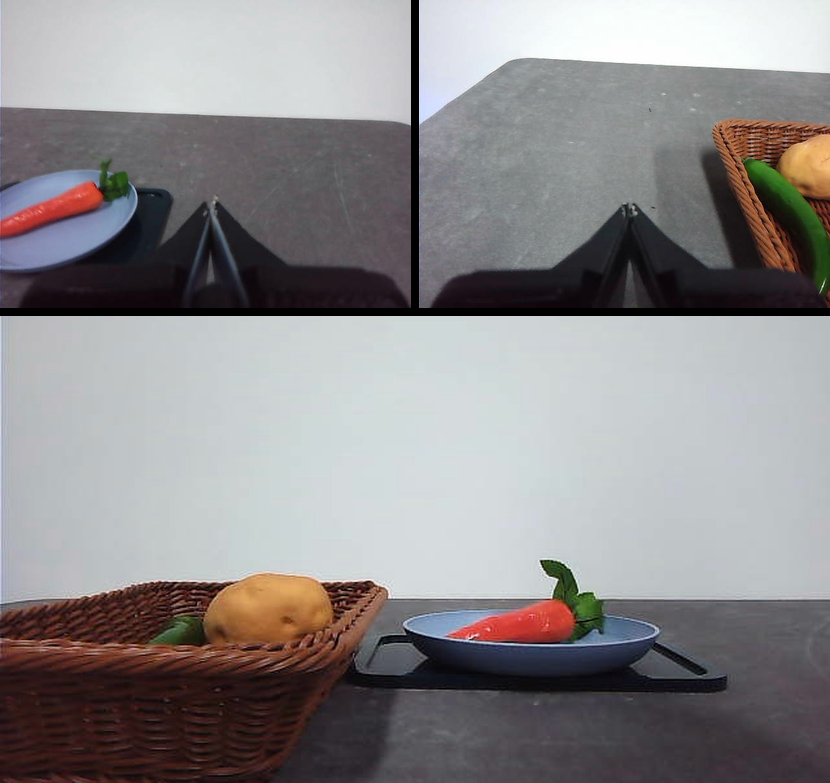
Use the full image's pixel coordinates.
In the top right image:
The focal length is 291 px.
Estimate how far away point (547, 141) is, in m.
0.400
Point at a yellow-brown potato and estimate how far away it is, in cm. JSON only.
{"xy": [811, 165], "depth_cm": 28.4}
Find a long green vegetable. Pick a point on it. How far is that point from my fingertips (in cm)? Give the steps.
Where the fingertips would meet: at (628, 213), depth ≈ 13.3 cm
Long green vegetable: at (792, 205), depth ≈ 25.7 cm
Ahead = object depth - fingertip depth = 25.7 - 13.3 = 12.4 cm
Right of the fingertips ≈ 14.3 cm
Down from the fingertips ≈ 1.8 cm
Straight-line distance = sqrt(ahead^2 + right^2 + down^2) = sqrt(12.4^2 + 14.3^2 + 1.8^2) = 19.0 cm
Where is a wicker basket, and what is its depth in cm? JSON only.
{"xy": [751, 193], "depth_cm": 23.6}
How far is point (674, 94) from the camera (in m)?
0.572
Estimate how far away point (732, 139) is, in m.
0.334
